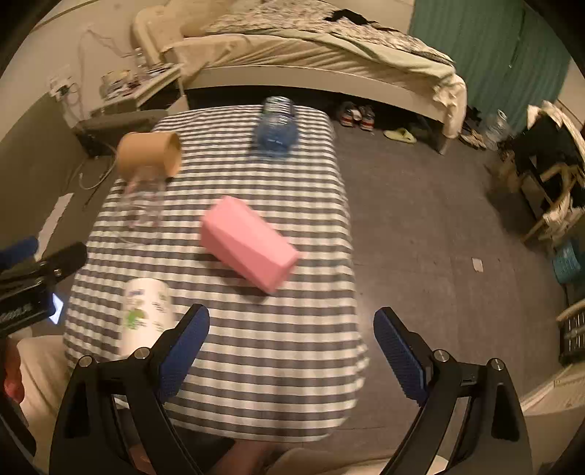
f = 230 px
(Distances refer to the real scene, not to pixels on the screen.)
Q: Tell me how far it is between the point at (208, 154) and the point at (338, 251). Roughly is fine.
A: Just about 27 centimetres.
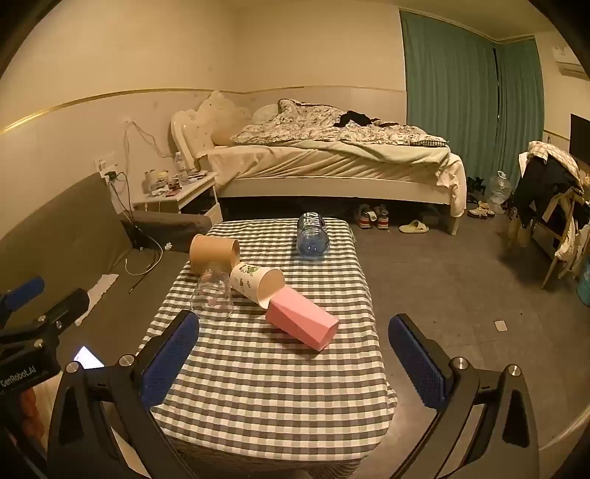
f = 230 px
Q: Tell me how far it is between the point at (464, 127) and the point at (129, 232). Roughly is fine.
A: Just about 374 centimetres.
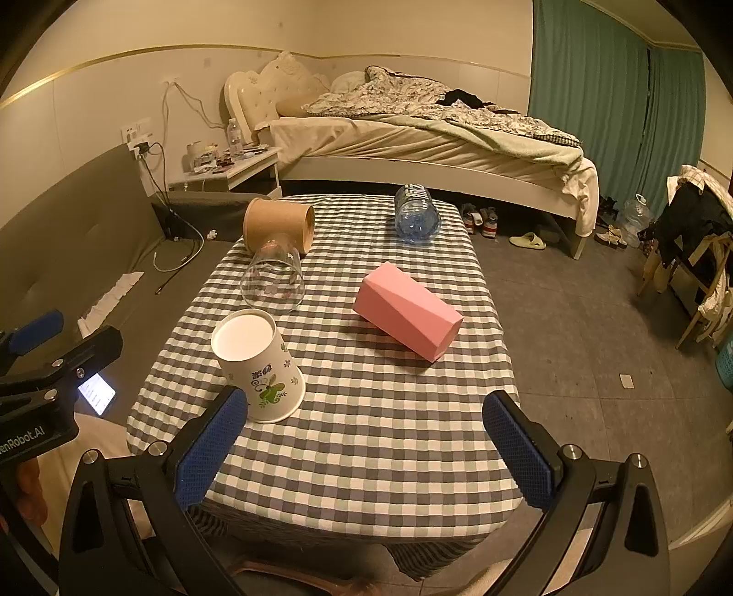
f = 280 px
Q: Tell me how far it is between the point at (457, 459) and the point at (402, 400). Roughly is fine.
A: Just about 7 centimetres.
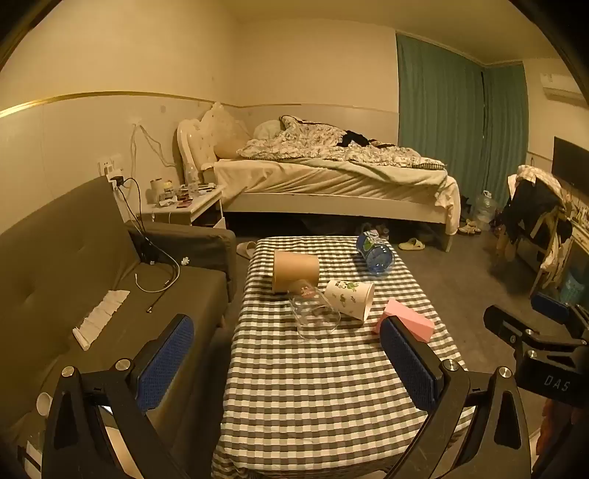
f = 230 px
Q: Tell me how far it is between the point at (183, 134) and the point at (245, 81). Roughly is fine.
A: Just about 174 centimetres.
